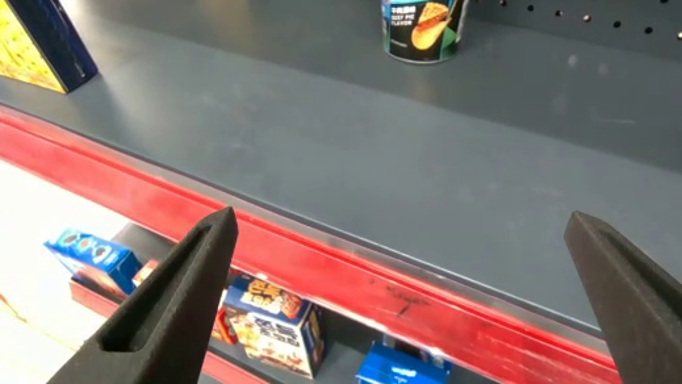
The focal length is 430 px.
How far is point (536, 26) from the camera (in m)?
0.41
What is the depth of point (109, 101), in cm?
34.5
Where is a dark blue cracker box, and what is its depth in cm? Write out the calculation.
Location: (103, 262)
Edge pixels: (53, 239), (133, 277)
Apparent size = √((133 − 53)² + (277 − 239)²) = 89 px
True size ≈ 13.4 cm
Depth = focal length × true size ÷ apparent size = 430 × 13.4 ÷ 89 = 64.7 cm
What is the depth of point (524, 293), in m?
0.25
